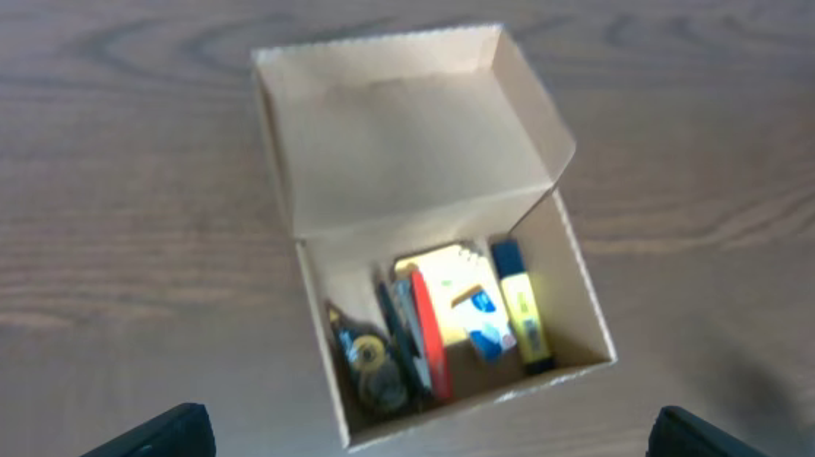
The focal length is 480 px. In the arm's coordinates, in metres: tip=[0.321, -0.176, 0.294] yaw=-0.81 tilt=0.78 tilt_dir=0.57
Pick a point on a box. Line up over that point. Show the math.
Box: at (421, 145)
Going straight down, the gripper lands at: (353, 414)
Gap right in the image ≈ 0.036 m
Gap up in the image ≈ 0.194 m
Image right, in the arm's axes = (cos(yaw), sin(yaw)) = (cos(-0.81), sin(-0.81)) = (0.689, -0.724)
Image up, in the arm's axes = (-sin(yaw), cos(yaw)) = (0.724, 0.689)
Move = gap right × image right + gap up × image up = 0.036 × (0.689, -0.724) + 0.194 × (0.724, 0.689) = (0.165, 0.108) m
Target = tip + move = (0.321, -0.176) + (0.165, 0.108) = (0.486, -0.068) m
Length of the move = √(0.165² + 0.108²) = 0.197 m
Lined up to begin with (within 0.02 m)? 0.197 ≥ 0.02, so no
